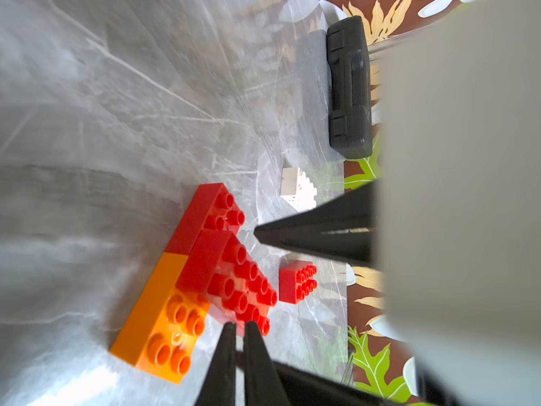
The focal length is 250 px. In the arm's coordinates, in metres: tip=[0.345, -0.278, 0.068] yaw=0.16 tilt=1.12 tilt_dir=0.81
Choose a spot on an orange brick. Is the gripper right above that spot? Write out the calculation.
Orange brick: pixel (162, 331)
Where the gripper would land: (175, 320)
Offset right in the image ≈ -0.006 m
Offset up in the image ≈ -0.003 m
Image right, in the arm's axes = (cos(yaw), sin(yaw)) = (cos(0.16), sin(0.16)) = (0.987, 0.159)
Image up, in the arm's axes = (-sin(yaw), cos(yaw)) = (-0.159, 0.987)
Move = offset right * image right + offset up * image up = -0.006 * (0.987, 0.159) + (-0.003) * (-0.159, 0.987) = (-0.005, -0.004) m
Target = tip + move = (0.345, -0.278) + (-0.005, -0.004) = (0.340, -0.282) m
Distance to move = sqrt((-0.005)^2 + (-0.004)^2) = 0.006 m
Lined up (within 0.02 m)? 0.006 < 0.02, so yes
